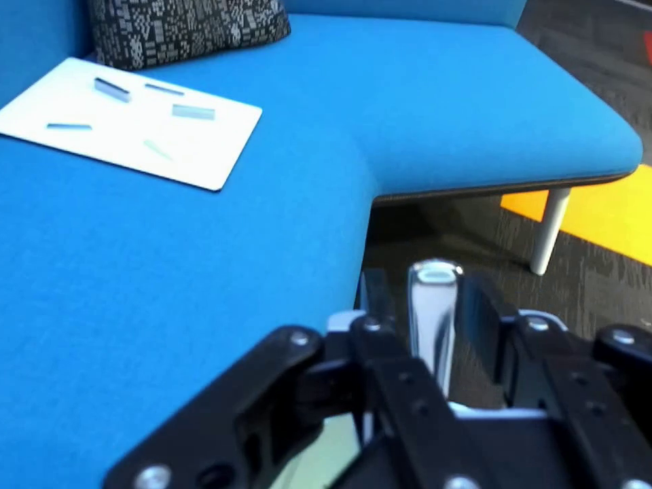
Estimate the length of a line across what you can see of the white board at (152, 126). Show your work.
Actual size ≈ 28.7 cm
Edge pixels: (23, 92), (241, 150)
Size in pixels = √((241 − 23)² + (150 − 92)²) = 226 px
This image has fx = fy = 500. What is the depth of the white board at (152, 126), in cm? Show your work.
Distance from the camera = focal length × actual size / size in pixels = 500 × 28.7 / 226 = 63.5 cm
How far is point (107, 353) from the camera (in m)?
0.454
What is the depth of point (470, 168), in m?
0.828
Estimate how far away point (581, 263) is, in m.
1.319
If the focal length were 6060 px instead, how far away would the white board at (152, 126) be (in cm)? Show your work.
Distance from the camera = focal length × actual size / size in pixels = 6060 × 28.7 / 226 = 769.6 cm
